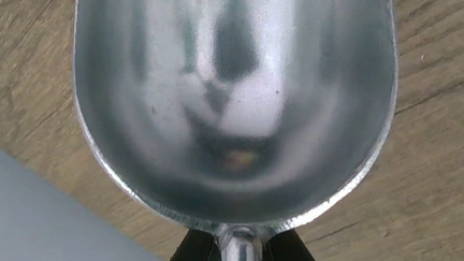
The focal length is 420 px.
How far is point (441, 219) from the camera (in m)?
0.27
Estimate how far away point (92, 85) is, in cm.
8.2
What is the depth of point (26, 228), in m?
0.38
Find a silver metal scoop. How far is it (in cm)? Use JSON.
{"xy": [236, 69], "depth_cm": 9.3}
